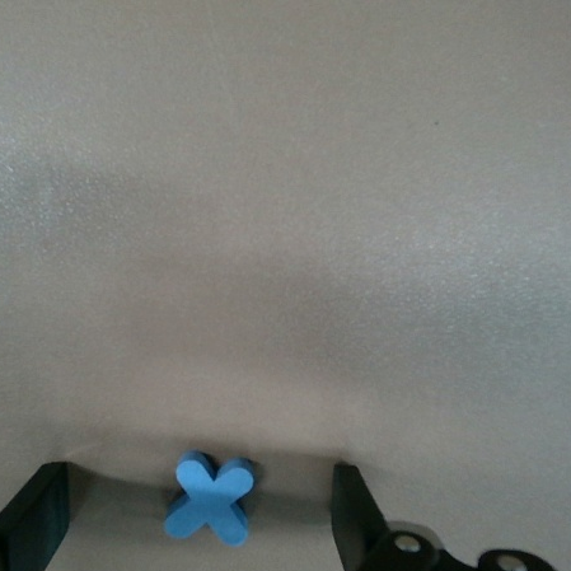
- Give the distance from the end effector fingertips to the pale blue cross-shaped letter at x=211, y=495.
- Measured from the fingertips, the pale blue cross-shaped letter at x=211, y=495 is 1.0 in away.
